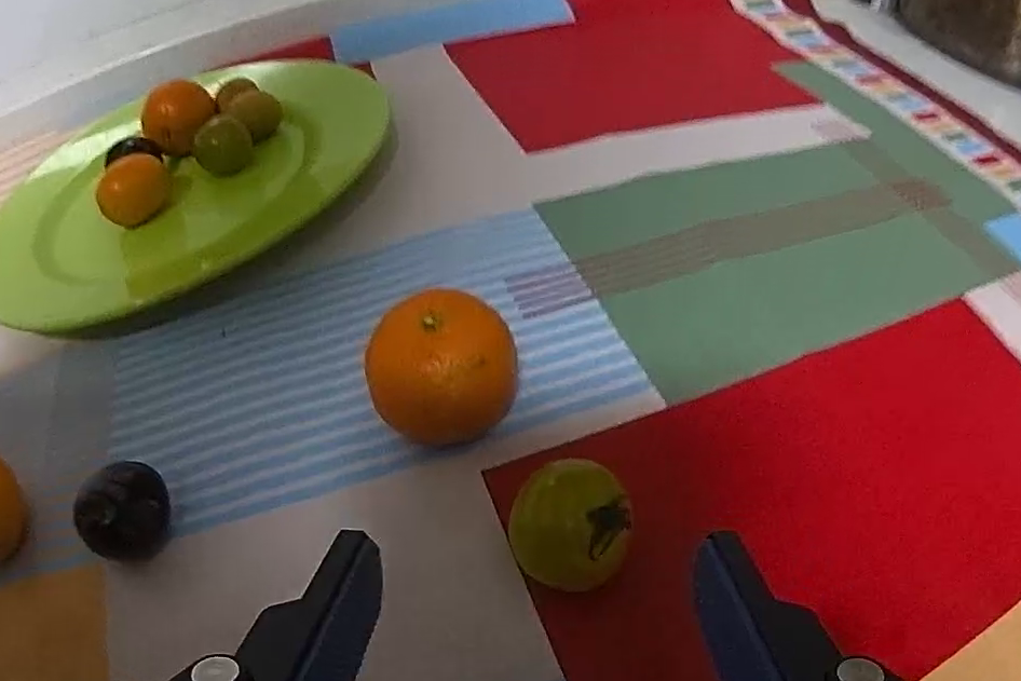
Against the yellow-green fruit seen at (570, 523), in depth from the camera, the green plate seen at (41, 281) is farther.
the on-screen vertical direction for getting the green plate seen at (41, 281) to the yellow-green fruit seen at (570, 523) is down
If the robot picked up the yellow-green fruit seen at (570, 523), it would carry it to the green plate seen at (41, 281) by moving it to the left in the frame.
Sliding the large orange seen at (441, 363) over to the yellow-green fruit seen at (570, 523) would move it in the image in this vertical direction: down.
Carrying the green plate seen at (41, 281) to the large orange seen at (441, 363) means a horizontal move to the right in the frame.
